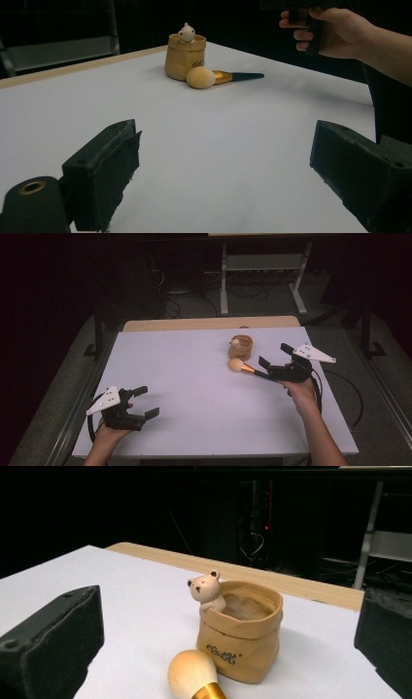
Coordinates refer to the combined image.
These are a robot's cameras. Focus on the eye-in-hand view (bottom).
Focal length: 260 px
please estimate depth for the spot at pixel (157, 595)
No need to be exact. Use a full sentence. The spot at pixel (157, 595) is at a depth of 41 cm.
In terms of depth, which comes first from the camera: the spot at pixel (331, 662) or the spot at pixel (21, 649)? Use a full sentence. Between the spot at pixel (21, 649) and the spot at pixel (331, 662), the nearer to the camera turns out to be the spot at pixel (21, 649).
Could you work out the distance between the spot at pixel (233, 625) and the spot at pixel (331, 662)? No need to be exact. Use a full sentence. Taking depth into account, the spot at pixel (233, 625) and the spot at pixel (331, 662) are 12 cm apart.
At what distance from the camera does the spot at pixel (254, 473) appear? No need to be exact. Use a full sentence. From the lens, the spot at pixel (254, 473) is about 104 cm away.
